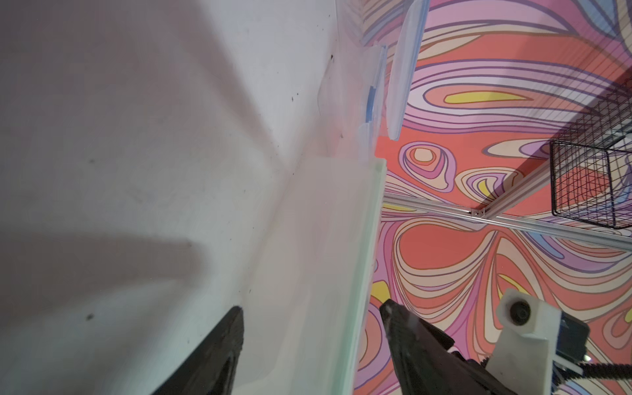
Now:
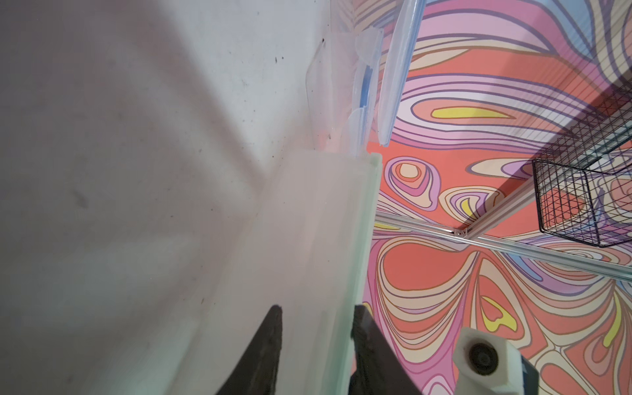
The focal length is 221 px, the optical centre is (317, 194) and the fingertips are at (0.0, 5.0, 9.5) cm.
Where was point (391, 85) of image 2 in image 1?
[397, 90]
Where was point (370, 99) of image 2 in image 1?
[375, 112]
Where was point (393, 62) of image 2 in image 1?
[398, 70]
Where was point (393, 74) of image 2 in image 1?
[398, 81]
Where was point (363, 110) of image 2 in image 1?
[368, 124]
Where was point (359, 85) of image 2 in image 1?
[364, 103]
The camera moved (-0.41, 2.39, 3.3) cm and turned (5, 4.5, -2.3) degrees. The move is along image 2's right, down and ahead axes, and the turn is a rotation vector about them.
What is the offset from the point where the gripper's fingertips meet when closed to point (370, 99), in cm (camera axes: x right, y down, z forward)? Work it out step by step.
Same point in image 1: (375, 112)
Lens distortion: small
Corrected for the turn = (375, 112) rotated by (-5, -4.5, 2.3) degrees = (358, 136)
Parallax in y = 136 - 99 = 37 px
Pixels from centre = 136 - 194 = -58 px
Depth = (focal length × move down - pixels from centre × move ahead) / parallax = (221 × 2.39 - (-58) × 3.3) / 37 = (528.19 - (-191.4)) / 37 = 719.59 / 37 = 19.4 cm
Right of the camera ≈ 4.7 cm
Down from the camera ≈ -7.8 cm
Offset = (right, down, depth) - fingertips = (4.7, -7.8, 19.4) - (0.0, 5.0, 9.5) = (4.7, -12.8, 9.9) cm
Between the fingers? no
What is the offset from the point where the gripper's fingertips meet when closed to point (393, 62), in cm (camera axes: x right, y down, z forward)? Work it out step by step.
Same point in image 1: (398, 70)
Lens distortion: small
Corrected for the turn = (398, 70) rotated by (-5, -4.5, 2.3) degrees = (380, 100)
Parallax in y = 100 - 62 = 38 px
Pixels from centre = 100 - 194 = -94 px
Depth = (focal length × move down - pixels from centre × move ahead) / parallax = (221 × 2.39 - (-94) × 3.3) / 38 = (528.19 - (-310.2)) / 38 = 838.39 / 38 = 22.1 cm
Right of the camera ≈ 7.7 cm
Down from the camera ≈ -12.4 cm
Offset = (right, down, depth) - fingertips = (7.7, -12.4, 22.1) - (0.0, 5.0, 9.5) = (7.7, -17.4, 12.6) cm
Between the fingers? no
